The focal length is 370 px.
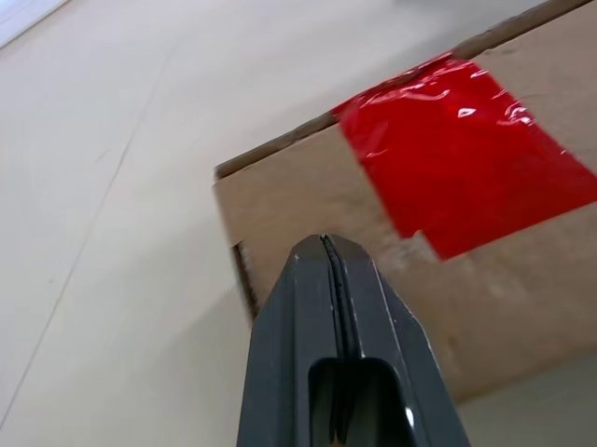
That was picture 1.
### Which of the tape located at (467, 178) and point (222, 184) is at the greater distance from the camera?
That would be point (222, 184).

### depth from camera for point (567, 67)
Roughly 0.106 m.

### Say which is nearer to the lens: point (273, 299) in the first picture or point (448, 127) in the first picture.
Point (273, 299) in the first picture is nearer.

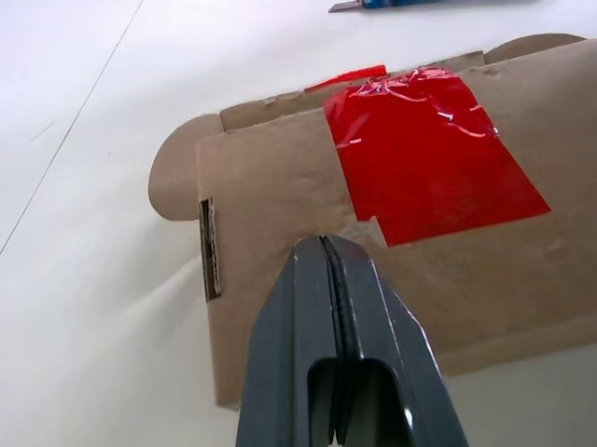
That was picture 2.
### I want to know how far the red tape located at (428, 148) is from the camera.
It's about 0.116 m away.

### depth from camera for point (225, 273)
Point (225, 273) sits about 0.104 m away.

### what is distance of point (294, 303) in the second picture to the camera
Around 0.065 m.

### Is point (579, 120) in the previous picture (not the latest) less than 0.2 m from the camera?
Yes.

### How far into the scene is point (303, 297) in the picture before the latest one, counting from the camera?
I'd say 0.065 m.

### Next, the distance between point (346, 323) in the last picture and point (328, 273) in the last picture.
Roughly 0.013 m in a straight line.

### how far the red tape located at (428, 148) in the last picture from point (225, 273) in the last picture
Roughly 0.073 m.

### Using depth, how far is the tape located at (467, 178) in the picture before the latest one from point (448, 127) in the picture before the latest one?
The distance is about 0.019 m.

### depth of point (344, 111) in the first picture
Maybe 0.127 m.

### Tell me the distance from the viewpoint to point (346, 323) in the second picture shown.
It's 0.062 m away.

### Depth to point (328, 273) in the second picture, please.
It's about 0.072 m away.

